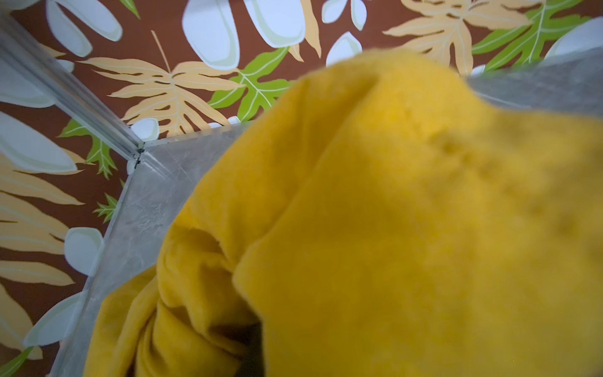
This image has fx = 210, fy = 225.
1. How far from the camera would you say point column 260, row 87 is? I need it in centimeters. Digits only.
41
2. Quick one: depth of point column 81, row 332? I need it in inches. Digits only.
11
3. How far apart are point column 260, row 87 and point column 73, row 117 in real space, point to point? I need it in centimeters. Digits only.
34
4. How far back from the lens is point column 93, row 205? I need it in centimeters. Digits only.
40
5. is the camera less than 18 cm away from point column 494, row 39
nope
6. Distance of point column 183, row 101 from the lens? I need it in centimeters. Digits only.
42
